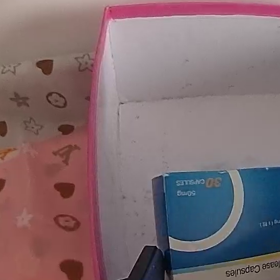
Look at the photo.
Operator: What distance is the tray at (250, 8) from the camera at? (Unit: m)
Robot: The depth is 0.227 m.
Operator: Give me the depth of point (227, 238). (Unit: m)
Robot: 0.112 m, roughly.
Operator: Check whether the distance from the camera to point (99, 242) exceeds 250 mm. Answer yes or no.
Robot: No
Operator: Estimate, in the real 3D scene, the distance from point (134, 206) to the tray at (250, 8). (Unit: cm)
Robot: Estimated: 17.9 cm.
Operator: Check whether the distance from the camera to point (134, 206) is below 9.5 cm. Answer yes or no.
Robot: No
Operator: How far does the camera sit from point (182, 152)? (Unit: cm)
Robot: Maybe 25.9 cm.
